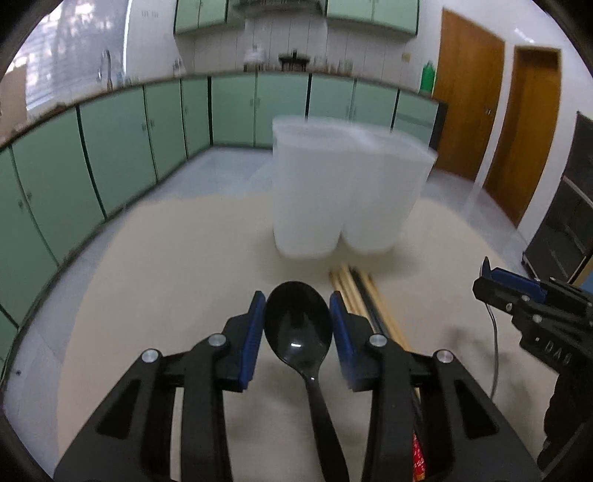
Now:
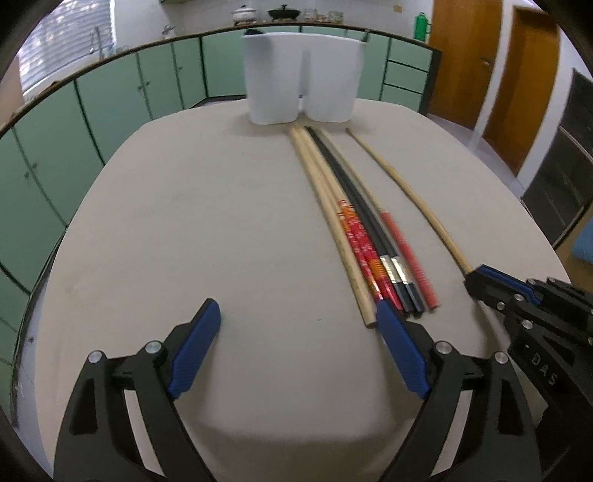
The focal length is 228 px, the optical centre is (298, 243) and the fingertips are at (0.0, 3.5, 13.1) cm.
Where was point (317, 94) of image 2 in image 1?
[361, 218]
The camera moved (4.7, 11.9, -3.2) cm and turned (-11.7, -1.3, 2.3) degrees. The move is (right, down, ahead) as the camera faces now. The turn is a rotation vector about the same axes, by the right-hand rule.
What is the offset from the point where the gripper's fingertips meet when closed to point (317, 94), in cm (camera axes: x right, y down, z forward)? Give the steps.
In image 1: (361, 218)
Lens distortion: too large to triangulate
Depth by eye: about 24.1 cm
Right of the camera: about 2.3 cm
Down from the camera: about -18.6 cm
Offset = (right, down, depth) - fingertips = (2.3, -18.6, 24.1) - (0.0, 3.5, 13.1) = (2.3, -22.1, 11.0) cm
Would closing now pinch that exact spot? no
